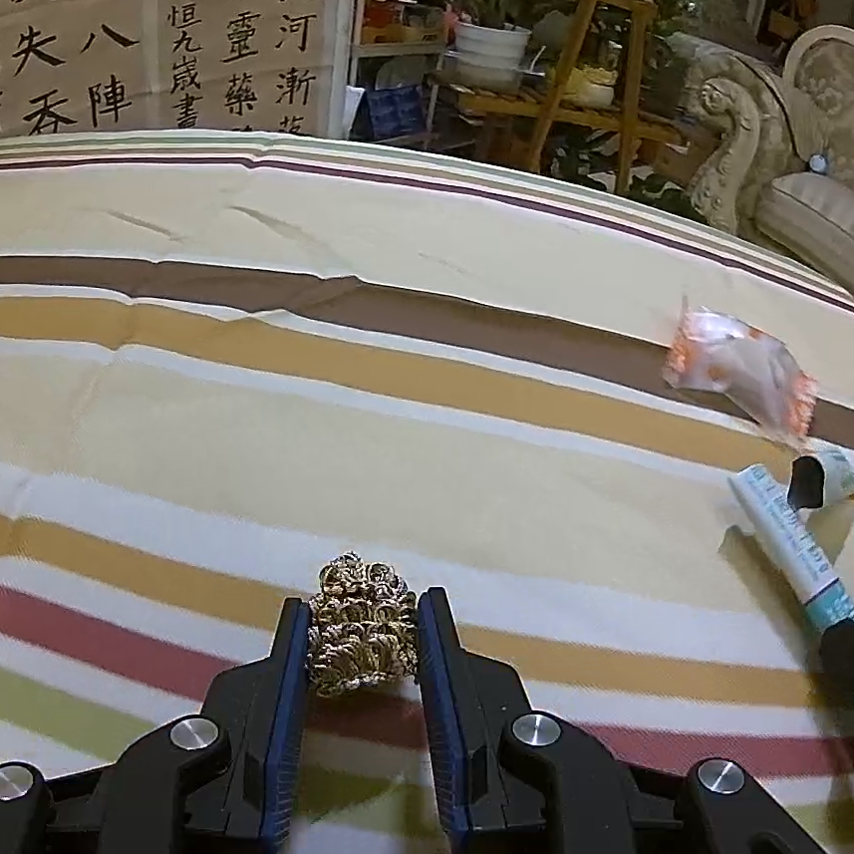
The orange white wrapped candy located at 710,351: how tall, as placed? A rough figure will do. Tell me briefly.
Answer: It stands 2 centimeters high.
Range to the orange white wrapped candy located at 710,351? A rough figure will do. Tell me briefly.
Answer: It's roughly 21 centimeters from the lens.
